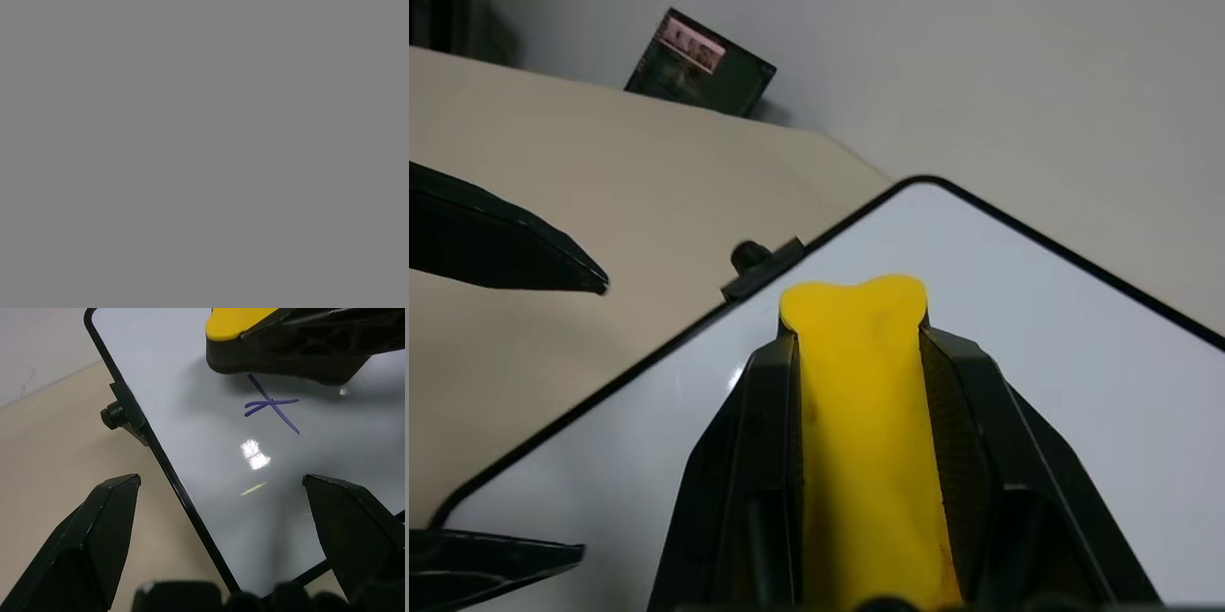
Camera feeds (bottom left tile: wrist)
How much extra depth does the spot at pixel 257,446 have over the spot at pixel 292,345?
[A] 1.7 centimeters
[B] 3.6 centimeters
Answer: B
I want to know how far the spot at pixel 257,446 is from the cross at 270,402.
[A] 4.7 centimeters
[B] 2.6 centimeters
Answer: B
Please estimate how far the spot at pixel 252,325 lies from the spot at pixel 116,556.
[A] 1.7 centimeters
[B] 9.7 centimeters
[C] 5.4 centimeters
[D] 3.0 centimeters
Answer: B
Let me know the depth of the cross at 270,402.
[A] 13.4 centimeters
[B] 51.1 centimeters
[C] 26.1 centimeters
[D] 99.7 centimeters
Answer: A
